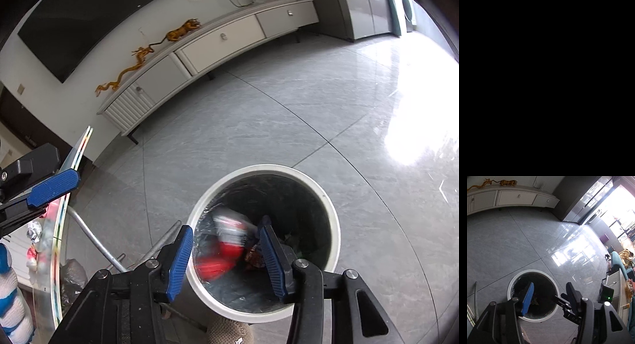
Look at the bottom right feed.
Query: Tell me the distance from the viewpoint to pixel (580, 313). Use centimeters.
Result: 6.0
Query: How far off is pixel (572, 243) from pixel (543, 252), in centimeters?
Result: 62.1
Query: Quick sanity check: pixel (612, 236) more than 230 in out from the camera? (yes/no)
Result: No.
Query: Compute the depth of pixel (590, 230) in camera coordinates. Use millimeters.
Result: 2685
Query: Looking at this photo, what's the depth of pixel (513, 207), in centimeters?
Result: 101.5
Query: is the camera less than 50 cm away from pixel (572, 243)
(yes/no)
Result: No.
